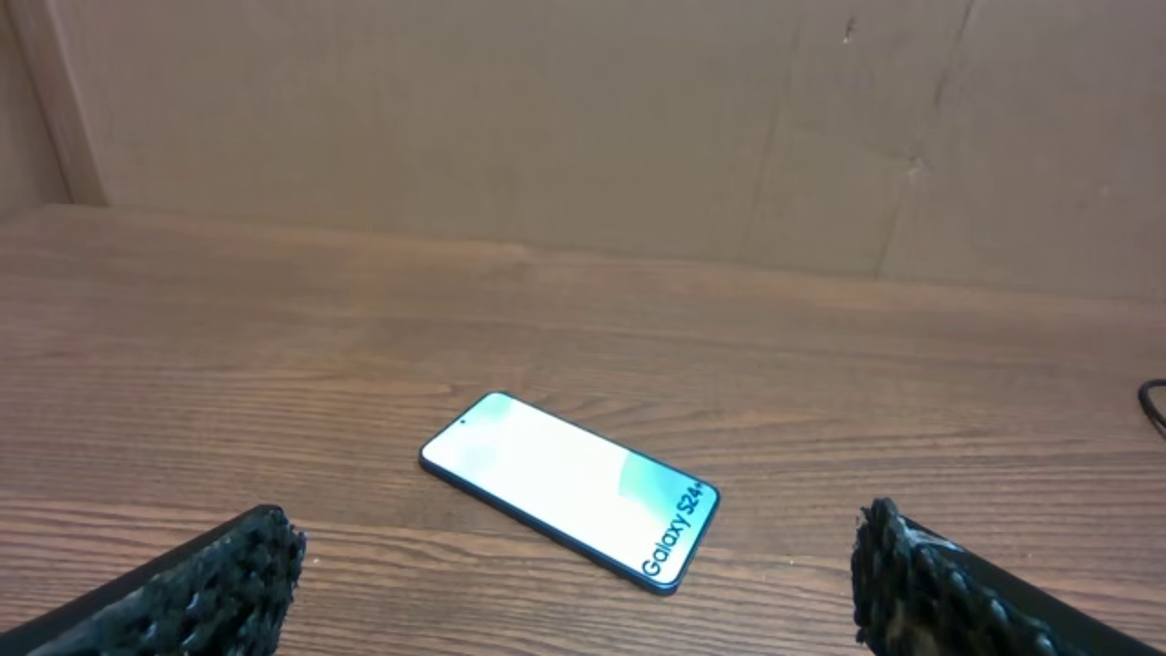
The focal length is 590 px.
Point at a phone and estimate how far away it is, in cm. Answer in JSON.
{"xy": [616, 503], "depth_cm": 30.9}
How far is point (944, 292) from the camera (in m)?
0.61
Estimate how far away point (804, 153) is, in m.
0.57
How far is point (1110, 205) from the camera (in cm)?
58.6
